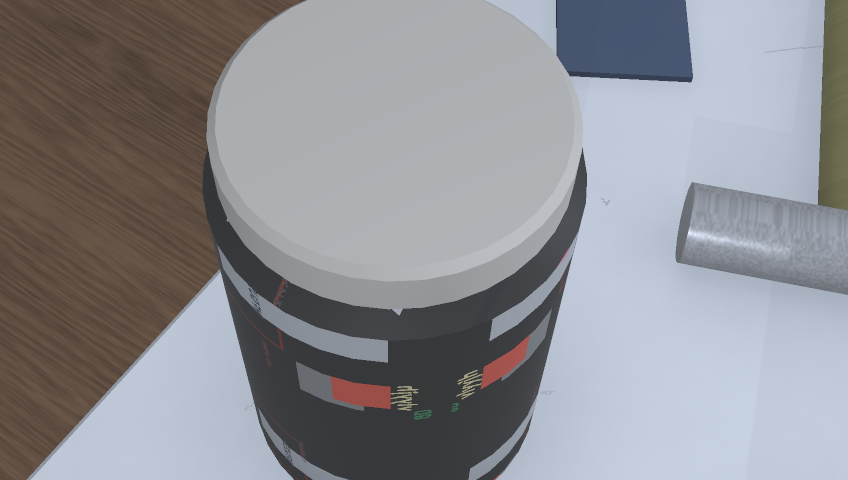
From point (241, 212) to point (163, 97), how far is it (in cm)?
113.2

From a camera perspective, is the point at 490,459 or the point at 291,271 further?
the point at 490,459

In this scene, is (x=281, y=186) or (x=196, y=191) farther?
(x=196, y=191)

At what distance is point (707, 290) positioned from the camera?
0.375 metres

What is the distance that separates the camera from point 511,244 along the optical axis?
222 millimetres

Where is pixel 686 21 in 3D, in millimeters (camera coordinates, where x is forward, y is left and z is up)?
(433, -99, 82)

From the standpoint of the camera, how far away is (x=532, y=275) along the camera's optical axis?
0.238m

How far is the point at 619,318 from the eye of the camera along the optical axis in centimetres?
36.8

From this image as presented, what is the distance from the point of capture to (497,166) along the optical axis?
0.231 m

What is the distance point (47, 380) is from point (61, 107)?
0.342 m

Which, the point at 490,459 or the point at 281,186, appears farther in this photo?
the point at 490,459

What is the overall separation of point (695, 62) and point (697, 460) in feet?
0.515

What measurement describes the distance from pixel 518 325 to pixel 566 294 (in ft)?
0.422

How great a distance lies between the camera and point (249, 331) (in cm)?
26.2

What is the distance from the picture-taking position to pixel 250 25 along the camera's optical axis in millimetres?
1375

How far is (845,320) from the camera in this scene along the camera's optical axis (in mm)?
370

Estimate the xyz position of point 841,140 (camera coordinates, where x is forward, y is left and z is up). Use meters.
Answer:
(0.380, -0.138, 0.033)
